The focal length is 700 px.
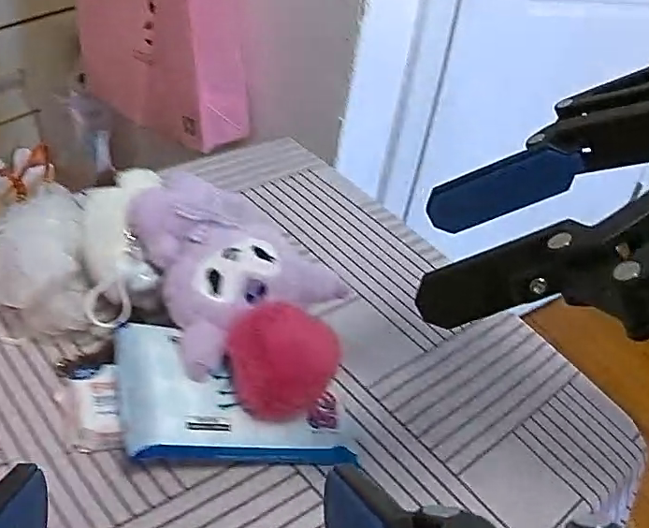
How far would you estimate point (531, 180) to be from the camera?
0.774ft

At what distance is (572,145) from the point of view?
233mm

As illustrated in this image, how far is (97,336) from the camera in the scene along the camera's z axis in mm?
385

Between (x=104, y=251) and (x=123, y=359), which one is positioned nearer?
(x=123, y=359)

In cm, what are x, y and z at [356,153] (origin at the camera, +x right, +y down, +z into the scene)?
(4.2, -13.6, 85.6)

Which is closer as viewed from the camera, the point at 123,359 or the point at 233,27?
the point at 123,359

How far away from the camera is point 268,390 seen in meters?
0.324

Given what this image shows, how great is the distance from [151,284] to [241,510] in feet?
0.431

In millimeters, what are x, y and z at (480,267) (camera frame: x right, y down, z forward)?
(45, 0, 197)

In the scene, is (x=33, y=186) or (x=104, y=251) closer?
(x=104, y=251)

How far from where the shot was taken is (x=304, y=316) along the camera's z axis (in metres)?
0.346

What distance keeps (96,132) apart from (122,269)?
2.879 feet

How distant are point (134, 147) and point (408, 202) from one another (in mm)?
488

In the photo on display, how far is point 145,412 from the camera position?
0.313m

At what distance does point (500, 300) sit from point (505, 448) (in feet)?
0.752

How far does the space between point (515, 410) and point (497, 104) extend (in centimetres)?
64.4

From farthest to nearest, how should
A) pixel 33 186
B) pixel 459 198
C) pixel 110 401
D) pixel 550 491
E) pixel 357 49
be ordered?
pixel 33 186, pixel 357 49, pixel 550 491, pixel 110 401, pixel 459 198

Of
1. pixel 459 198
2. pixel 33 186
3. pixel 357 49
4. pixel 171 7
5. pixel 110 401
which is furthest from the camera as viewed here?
pixel 33 186

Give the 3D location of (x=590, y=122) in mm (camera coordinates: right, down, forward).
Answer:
(93, -49, 226)

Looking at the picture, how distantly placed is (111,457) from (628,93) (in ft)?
0.957

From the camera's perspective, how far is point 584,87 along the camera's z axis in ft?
3.594

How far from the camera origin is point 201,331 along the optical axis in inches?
13.47

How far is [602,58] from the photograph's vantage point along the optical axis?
1.084 metres
